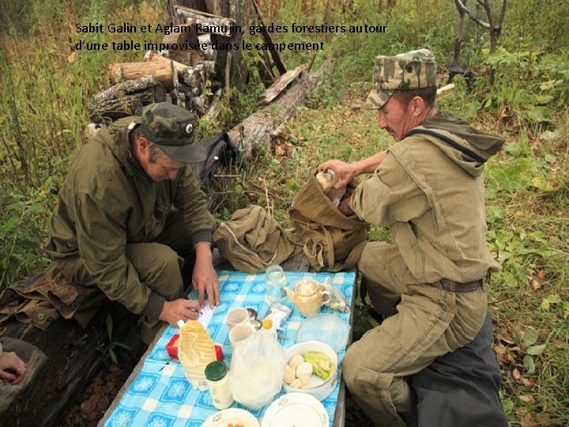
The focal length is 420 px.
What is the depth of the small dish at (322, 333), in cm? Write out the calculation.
Edge pixels: (296, 333), (349, 333)
Physical size: about 29.0 cm
Size in pixels = 349 - 296 = 53 px
Distance from the camera = focal length * physical size / size in pixels = 420 * 29.0 / 53 = 229.8 cm
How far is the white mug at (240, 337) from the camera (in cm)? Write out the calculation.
Edge pixels: (230, 344), (254, 327)
Physical size: about 14.9 cm
Size in pixels = sqrt((254 - 230)^2 + (344 - 327)^2) = 29 px
Distance from the camera = focal length * physical size / size in pixels = 420 * 14.9 / 29 = 215.8 cm
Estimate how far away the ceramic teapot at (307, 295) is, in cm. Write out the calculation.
Edge pixels: (299, 280), (317, 314)
Physical size: about 21.8 cm
Size in pixels = sqrt((317 - 299)^2 + (314 - 280)^2) = 38 px
Distance from the camera = focal length * physical size / size in pixels = 420 * 21.8 / 38 = 240.9 cm
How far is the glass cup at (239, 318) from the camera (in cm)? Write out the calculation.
Edge pixels: (225, 322), (248, 311)
Physical size: about 13.9 cm
Size in pixels = sqrt((248 - 225)^2 + (322 - 311)^2) = 25 px
Distance from the camera = focal length * physical size / size in pixels = 420 * 13.9 / 25 = 233.5 cm
